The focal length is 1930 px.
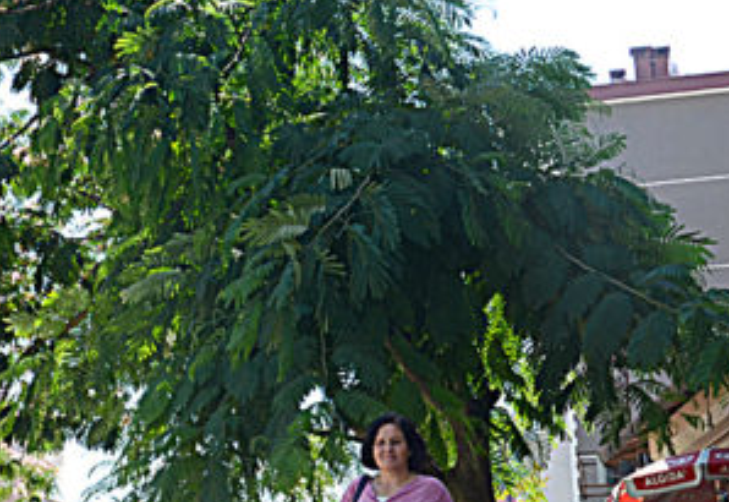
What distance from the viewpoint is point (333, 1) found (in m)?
12.3

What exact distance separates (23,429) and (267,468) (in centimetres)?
613

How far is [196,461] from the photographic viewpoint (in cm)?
1089

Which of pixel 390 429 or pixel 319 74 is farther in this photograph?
pixel 319 74

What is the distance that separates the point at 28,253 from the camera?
16.2 meters

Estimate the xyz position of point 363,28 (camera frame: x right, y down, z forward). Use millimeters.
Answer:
(-9, -1423, 12378)

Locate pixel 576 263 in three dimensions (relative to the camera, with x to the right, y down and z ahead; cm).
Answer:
(126, 7, 1158)

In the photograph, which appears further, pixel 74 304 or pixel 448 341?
pixel 74 304

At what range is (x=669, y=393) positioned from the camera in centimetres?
1280

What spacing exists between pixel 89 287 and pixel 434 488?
23.9 feet

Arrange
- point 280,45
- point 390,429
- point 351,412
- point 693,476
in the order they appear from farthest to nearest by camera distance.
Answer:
1. point 693,476
2. point 280,45
3. point 351,412
4. point 390,429

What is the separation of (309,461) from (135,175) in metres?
2.80

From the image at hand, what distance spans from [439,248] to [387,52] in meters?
1.51

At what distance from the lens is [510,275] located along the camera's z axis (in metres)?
11.6

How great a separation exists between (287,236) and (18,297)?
6726 mm

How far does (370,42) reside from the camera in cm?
1252

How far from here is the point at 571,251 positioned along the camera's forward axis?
461 inches

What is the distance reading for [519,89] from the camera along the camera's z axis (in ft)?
40.4

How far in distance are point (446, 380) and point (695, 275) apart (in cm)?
171

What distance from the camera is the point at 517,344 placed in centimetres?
1235

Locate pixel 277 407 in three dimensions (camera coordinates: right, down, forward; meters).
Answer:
(-0.47, 0.85, 10.40)

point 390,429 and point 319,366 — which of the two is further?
point 319,366

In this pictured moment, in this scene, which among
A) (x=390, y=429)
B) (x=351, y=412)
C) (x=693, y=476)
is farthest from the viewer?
(x=693, y=476)
